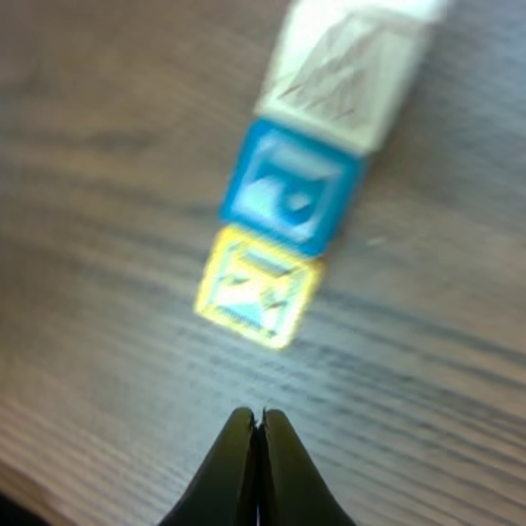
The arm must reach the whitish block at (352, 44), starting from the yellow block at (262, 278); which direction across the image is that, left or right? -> right
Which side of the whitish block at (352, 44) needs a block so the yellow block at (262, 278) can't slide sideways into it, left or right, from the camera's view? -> left
